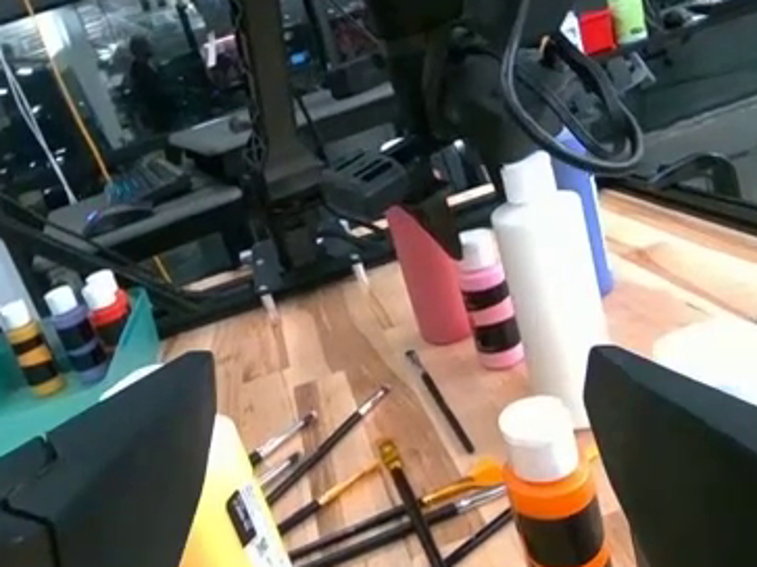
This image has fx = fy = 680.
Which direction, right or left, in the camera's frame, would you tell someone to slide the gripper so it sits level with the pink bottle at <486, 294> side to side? right
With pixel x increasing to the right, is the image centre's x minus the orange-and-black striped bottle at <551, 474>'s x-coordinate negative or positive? negative
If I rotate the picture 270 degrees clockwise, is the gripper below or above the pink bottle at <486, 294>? below
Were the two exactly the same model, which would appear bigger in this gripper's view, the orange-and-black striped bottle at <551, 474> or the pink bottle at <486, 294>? the orange-and-black striped bottle
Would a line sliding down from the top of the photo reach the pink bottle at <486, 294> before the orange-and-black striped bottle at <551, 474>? yes
